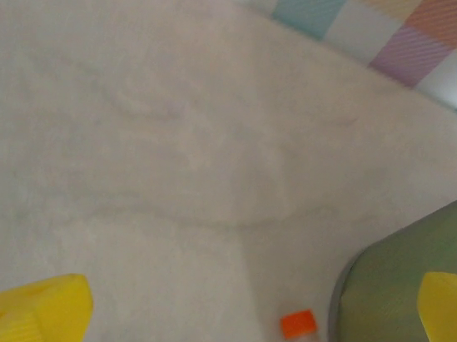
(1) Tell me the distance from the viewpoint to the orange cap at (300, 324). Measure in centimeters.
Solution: 28 cm.
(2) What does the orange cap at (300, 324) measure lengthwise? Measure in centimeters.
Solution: 3 cm.
